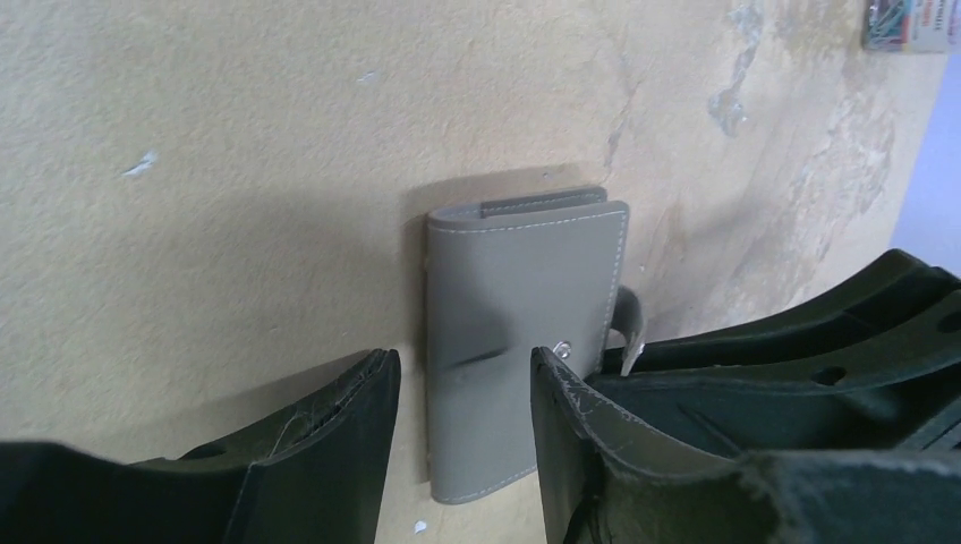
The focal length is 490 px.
**Roughly how long would you say the card holder at (525, 254) is in millimeters?**
106 mm.

